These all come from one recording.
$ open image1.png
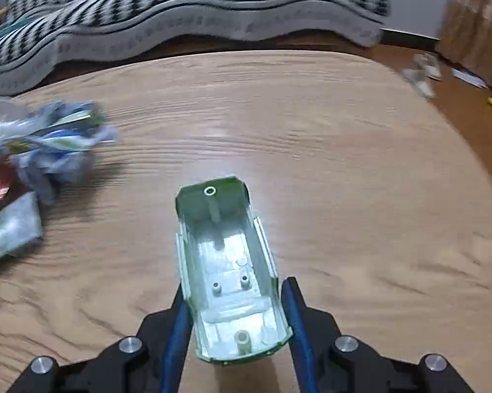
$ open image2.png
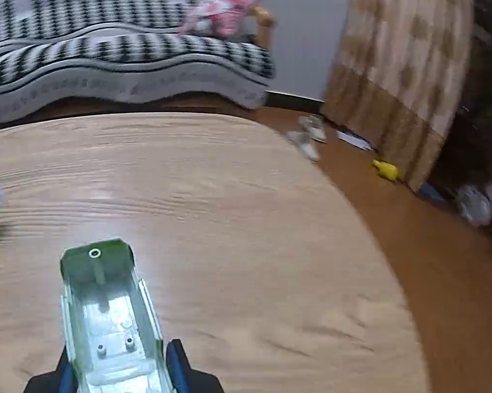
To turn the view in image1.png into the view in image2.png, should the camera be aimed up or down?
up

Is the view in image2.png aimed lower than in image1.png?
no

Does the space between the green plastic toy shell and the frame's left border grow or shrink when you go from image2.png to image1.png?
grow

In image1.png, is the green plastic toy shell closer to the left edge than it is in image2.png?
no

